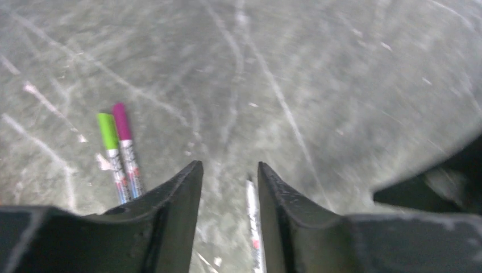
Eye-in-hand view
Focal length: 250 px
**If you push the pen seen at <104, 118> sideways from its left side, as seen from the camera, does it move toward the gripper or away from the gripper?**
toward the gripper

**Suppose the magenta cap seen at <119, 115> stays put and the gripper edges right from the camera's view. Does the gap between them shrink?**
no

**To tow the pen seen at <104, 118> further from the centre of the photo, which side of it should the rope be tied to, right or left?**
left

